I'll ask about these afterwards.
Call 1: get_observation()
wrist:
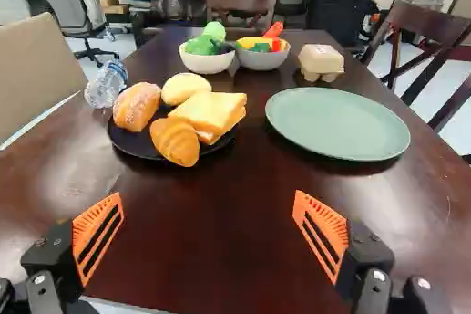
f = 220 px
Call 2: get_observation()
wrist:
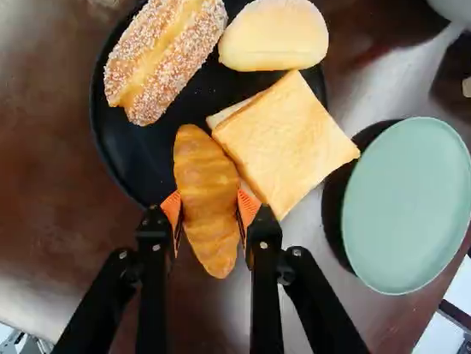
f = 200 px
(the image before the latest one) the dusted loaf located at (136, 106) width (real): 70 millimeters
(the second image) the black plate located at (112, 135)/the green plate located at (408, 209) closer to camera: the black plate
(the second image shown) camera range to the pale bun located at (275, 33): 177 millimeters
